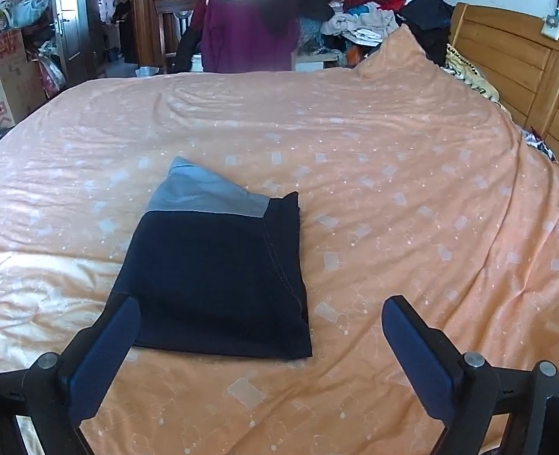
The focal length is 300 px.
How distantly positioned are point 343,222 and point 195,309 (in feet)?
0.949

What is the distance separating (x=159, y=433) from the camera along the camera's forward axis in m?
0.241

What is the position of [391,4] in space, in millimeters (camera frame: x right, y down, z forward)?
(613, -1158, 1183)

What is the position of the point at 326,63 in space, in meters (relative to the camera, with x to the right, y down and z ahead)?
(0.252, -0.847, 1.384)

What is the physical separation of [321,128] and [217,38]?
101.0cm

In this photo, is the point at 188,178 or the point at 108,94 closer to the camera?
the point at 188,178

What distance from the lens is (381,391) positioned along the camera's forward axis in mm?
294

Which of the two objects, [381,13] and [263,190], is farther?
[381,13]

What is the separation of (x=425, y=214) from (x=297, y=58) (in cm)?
126.1

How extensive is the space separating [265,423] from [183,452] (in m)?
0.091

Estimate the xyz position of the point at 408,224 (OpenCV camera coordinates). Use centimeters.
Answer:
(22.9, -0.4, 50.1)

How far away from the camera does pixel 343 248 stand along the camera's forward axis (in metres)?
0.460

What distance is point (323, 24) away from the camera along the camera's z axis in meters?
1.327

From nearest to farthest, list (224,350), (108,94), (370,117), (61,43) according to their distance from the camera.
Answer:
1. (224,350)
2. (370,117)
3. (108,94)
4. (61,43)

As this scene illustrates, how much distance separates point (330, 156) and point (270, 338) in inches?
18.01

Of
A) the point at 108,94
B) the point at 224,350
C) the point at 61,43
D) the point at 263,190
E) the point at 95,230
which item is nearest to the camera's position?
the point at 224,350

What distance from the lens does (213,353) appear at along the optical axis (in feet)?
1.029

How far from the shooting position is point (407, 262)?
17.32 inches

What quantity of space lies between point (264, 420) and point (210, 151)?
0.563m

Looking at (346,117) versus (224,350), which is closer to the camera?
(224,350)

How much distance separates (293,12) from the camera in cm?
125.5

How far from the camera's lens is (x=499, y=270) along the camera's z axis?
0.408 m

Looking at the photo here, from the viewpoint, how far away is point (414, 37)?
1.052m
